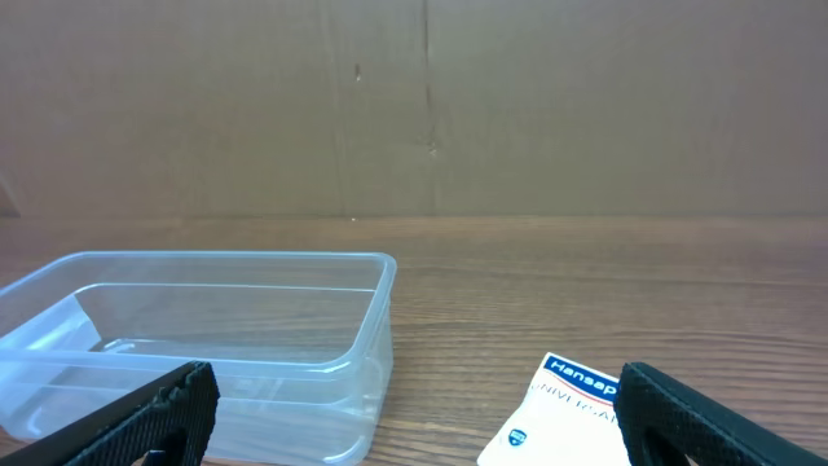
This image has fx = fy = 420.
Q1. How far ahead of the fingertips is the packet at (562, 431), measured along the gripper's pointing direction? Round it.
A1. 10 cm

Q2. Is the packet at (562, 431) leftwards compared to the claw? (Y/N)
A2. N

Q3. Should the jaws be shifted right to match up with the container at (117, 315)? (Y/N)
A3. N

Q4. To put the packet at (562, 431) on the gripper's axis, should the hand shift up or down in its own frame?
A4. down

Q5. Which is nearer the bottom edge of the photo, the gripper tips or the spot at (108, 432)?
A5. the spot at (108, 432)

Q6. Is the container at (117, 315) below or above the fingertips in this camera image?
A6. above

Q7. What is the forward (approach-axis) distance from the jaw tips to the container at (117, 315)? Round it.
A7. 26 cm

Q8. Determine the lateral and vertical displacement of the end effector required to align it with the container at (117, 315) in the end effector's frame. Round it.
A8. left: 29 cm, down: 17 cm

